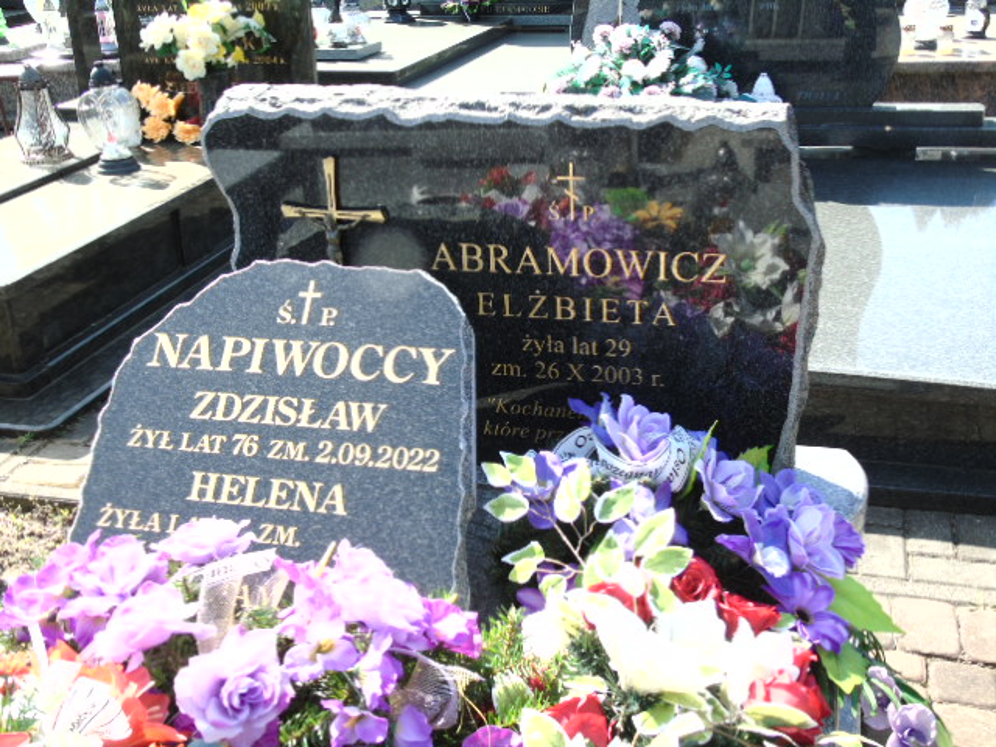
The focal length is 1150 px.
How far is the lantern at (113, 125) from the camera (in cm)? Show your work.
Opposite edges: (94, 65), (137, 171)
Physical size: about 38.2 cm
Size in the image = sqrt((137 - 94)^2 + (171 - 65)^2) = 114 px
Depth = focal length * physical size / size in the image = 1150 * 38.2 / 114 = 385.4 cm
